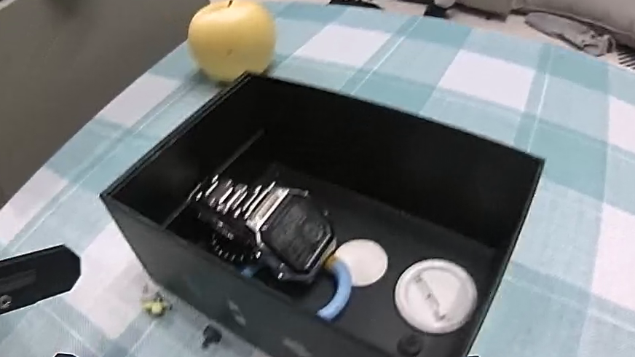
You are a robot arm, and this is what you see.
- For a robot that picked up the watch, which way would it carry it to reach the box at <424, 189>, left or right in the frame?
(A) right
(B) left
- A
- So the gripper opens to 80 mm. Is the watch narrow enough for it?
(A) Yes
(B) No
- A
